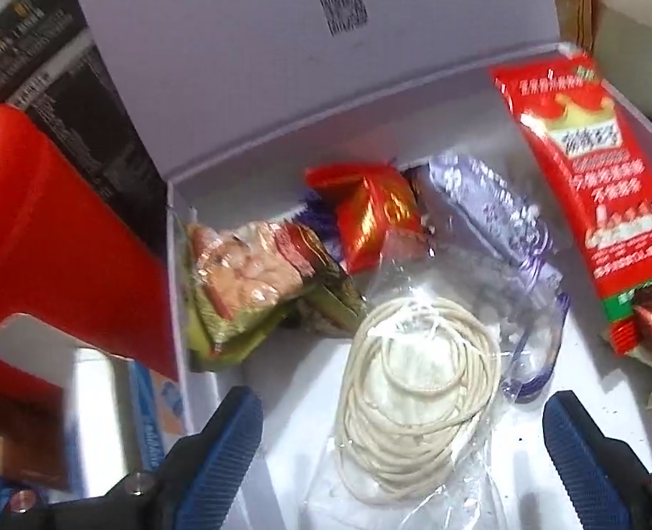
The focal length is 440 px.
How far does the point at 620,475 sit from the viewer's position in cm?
6.5

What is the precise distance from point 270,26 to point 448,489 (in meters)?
0.194

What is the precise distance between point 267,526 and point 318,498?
0.023 metres

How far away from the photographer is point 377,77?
0.184 meters

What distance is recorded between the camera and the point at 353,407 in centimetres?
14.6

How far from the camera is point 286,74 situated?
17.8 cm

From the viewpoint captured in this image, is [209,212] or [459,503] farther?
[209,212]

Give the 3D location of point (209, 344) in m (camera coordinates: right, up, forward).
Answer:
(-0.041, -0.027, 0.150)

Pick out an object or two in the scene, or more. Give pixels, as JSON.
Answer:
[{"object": "lilac pouch", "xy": [495, 226]}, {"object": "long red packet", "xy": [609, 191]}]

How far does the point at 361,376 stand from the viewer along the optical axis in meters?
0.148

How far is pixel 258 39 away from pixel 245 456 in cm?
15.6

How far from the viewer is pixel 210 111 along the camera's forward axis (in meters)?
0.182

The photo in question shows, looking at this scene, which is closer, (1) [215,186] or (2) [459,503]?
(2) [459,503]

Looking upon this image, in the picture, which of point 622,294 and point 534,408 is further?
point 534,408

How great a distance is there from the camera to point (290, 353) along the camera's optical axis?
191 mm

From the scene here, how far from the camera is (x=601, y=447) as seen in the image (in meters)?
0.075

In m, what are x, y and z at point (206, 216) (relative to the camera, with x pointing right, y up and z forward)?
(-0.059, 0.023, 0.211)

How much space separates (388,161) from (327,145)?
0.108 feet
